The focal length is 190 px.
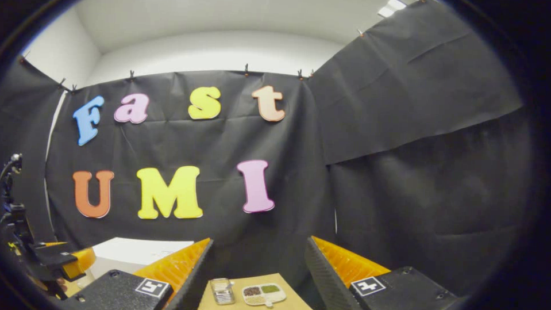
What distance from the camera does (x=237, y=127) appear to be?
1008mm

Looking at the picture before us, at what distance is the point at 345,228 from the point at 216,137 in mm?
916

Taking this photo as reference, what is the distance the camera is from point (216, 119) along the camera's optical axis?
38.99 inches

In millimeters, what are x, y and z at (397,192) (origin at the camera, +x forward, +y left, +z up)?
(655, -523, -165)

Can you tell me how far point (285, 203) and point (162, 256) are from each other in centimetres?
69.1

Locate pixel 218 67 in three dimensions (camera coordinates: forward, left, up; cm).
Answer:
(110.8, 37.1, 69.0)

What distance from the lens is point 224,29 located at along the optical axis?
5.284 ft

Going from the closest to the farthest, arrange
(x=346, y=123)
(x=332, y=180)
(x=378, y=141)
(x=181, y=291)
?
(x=181, y=291)
(x=378, y=141)
(x=346, y=123)
(x=332, y=180)

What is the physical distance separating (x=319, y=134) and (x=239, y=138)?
48.4cm

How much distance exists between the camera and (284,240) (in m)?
0.918

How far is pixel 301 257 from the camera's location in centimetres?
90.8

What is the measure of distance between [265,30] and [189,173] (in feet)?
6.697

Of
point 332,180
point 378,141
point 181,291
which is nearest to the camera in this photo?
point 181,291

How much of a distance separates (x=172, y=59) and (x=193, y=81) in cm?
66.8

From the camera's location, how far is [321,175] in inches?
41.61

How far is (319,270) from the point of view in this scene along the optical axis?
0.104 meters

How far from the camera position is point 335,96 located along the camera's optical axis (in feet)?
3.274

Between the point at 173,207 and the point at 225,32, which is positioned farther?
the point at 225,32

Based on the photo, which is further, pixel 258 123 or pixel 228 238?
pixel 258 123

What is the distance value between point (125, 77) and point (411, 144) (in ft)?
5.617

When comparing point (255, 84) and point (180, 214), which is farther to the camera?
point (255, 84)

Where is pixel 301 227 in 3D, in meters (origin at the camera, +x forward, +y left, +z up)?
(0.957, -0.153, -0.451)

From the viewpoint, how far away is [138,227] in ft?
2.215
